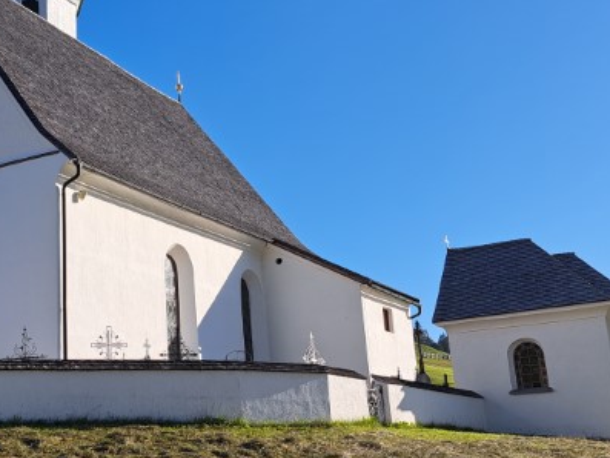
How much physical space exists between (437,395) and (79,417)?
980 centimetres

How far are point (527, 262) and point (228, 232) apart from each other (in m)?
8.53

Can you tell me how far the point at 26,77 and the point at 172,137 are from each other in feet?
21.4

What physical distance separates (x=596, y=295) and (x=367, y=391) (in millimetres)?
8922

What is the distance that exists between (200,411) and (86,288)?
12.0ft

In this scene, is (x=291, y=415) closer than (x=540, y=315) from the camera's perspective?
Yes

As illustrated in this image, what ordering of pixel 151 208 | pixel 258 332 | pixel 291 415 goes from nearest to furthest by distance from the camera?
1. pixel 291 415
2. pixel 151 208
3. pixel 258 332

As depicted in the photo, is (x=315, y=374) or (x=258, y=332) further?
(x=258, y=332)

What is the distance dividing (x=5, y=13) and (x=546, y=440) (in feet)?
47.6

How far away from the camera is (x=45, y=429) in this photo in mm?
11561

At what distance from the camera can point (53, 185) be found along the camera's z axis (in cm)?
1531

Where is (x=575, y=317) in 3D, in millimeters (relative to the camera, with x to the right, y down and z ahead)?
(6426, 2143, 23035)

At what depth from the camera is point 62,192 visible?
15.3m

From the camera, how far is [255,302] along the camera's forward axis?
22.0 metres

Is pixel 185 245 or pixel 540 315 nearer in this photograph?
pixel 185 245

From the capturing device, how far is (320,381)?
48.1 ft

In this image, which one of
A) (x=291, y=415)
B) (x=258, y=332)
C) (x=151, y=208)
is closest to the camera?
(x=291, y=415)

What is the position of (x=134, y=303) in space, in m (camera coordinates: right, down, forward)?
(-3.27, 1.43, 17.09)

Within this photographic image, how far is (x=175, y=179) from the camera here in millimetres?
20620

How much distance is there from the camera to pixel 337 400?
14949 millimetres

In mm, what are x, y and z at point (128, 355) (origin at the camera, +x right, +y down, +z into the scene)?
(-3280, 2360, 16504)

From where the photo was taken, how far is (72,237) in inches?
608

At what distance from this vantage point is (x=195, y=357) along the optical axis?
18676 millimetres
